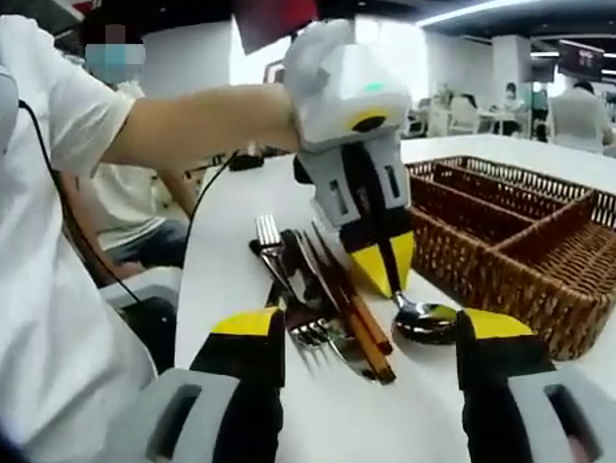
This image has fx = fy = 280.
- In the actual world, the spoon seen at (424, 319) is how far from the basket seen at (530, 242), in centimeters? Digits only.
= 12.5
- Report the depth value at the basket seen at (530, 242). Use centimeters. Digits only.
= 18.7
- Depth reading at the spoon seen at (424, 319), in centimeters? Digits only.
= 16.4
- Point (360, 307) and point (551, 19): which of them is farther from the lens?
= point (551, 19)
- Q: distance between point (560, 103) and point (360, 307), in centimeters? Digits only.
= 233.5
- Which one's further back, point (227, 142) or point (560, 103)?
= point (560, 103)
